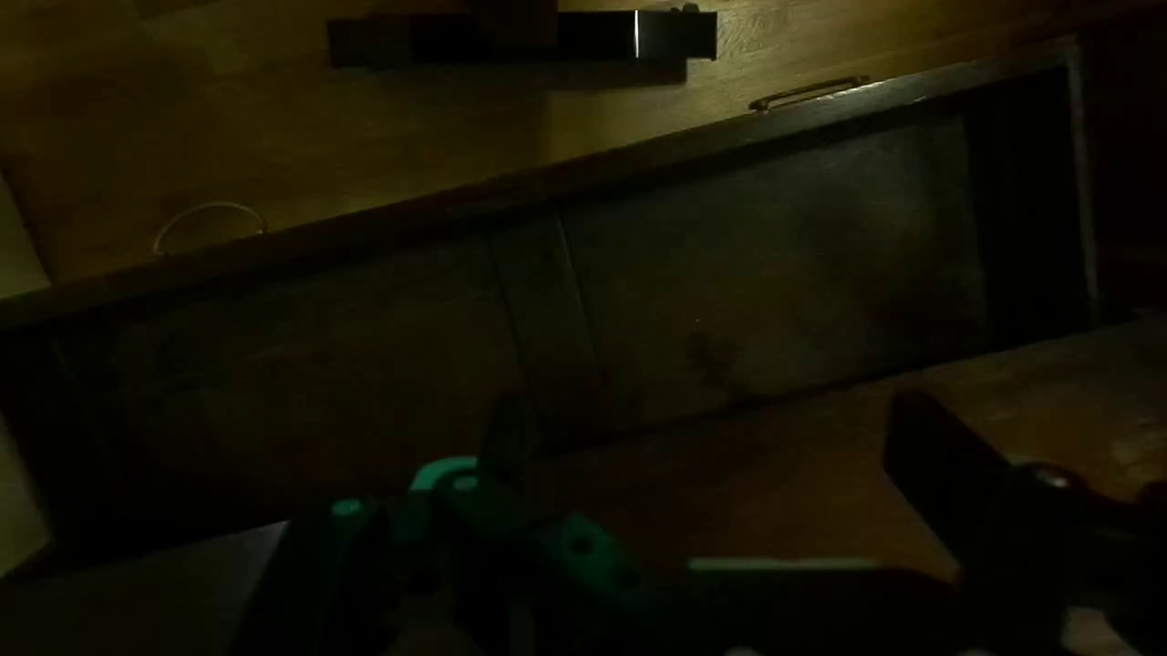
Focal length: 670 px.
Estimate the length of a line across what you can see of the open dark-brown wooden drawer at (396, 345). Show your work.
Physical size ≈ 89.6 cm
Endpoints: (15, 436), (1081, 182)
Size in pixels = sqrt((1081 - 15)^2 + (436 - 182)^2) = 1096 px
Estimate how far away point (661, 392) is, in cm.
63.6
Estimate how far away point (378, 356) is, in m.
0.612
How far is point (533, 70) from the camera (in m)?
1.200
